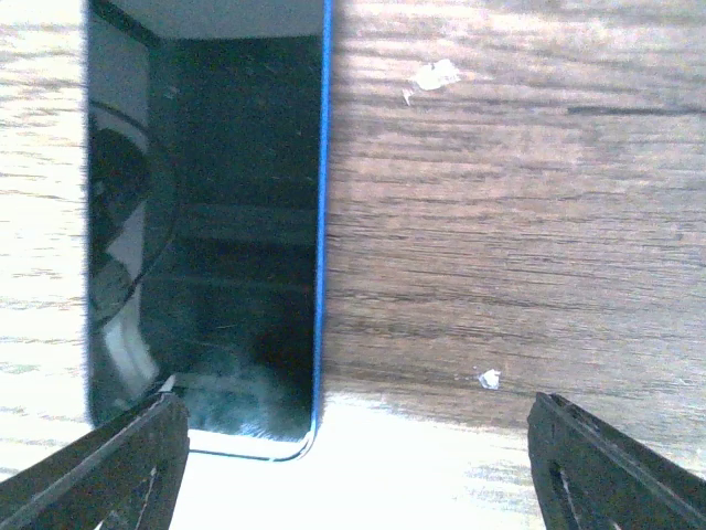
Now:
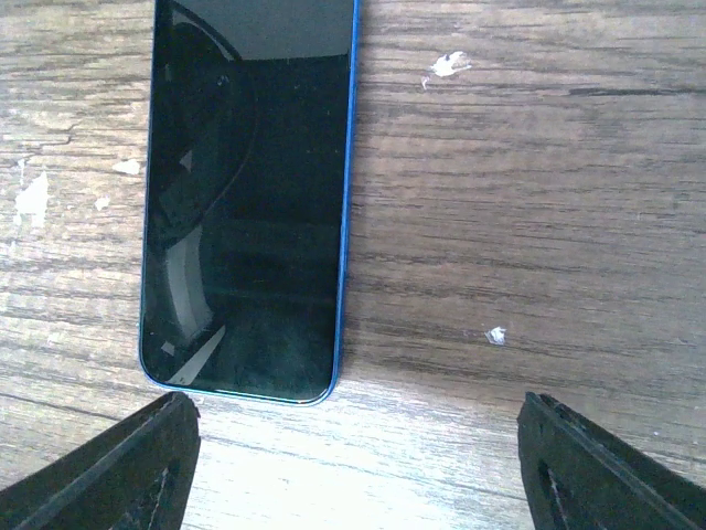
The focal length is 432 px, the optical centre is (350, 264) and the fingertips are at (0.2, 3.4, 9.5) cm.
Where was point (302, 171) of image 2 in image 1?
[269, 199]
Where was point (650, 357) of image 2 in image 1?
[652, 399]
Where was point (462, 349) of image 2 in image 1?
[453, 394]
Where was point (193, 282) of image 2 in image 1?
[134, 334]
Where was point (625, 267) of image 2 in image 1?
[627, 303]
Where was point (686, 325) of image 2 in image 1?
[690, 364]
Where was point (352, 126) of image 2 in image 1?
[327, 148]
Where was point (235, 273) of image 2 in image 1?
[193, 317]
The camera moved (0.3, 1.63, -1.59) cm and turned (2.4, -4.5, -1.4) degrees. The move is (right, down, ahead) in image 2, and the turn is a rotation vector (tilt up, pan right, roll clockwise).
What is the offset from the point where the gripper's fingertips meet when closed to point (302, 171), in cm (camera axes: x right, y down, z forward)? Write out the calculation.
Match in image 1: (269, 199)
Lens distortion: small
Without the rotation = (269, 199) rotated by (-2.4, 4.5, 1.4) degrees = (305, 217)
Shift in y = 217 - 171 = 46 px
Pixels from centre = 217 - 264 = -47 px
Depth = (focal length · move down - pixels from centre · move ahead) / shift = (432 · 1.63 - (-47) · (-1.59)) / 46 = (704.16 - 74.73) / 46 = 629.43 / 46 = 13.7 cm
Right of the camera = (x - centre x) · depth / focal length = (302 - 350) · 13.7 / 432 = -1.5 cm
Down from the camera = (y - centre y) · depth / focal length = (171 - 264) · 13.7 / 432 = -2.9 cm
Offset = (right, down, depth) - fingertips = (-1.5, -2.9, 13.7) - (0.2, 3.4, 9.5) = (-1.7, -6.3, 4.2) cm
Between the fingers? no
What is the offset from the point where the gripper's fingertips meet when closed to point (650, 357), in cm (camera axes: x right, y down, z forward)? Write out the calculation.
Match in image 1: (652, 399)
Lens distortion: small
Without the rotation = (652, 399) rotated by (-2.4, 4.5, 1.4) degrees = (707, 437)
Shift in y = 437 - 357 = 80 px
Pixels from centre = 437 - 264 = 173 px
Depth = (focal length · move down - pixels from centre · move ahead) / shift = (432 · 1.63 - 173 · (-1.59)) / 80 = (704.16 - (-275.07)) / 80 = 979.23 / 80 = 12.2 cm
Right of the camera = (x - centre x) · depth / focal length = (650 - 350) · 12.2 / 432 = 8.5 cm
Down from the camera = (y - centre y) · depth / focal length = (357 - 264) · 12.2 / 432 = 2.6 cm
Offset = (right, down, depth) - fingertips = (8.5, 2.6, 12.2) - (0.2, 3.4, 9.5) = (8.3, -0.8, 2.7) cm
Between the fingers? no
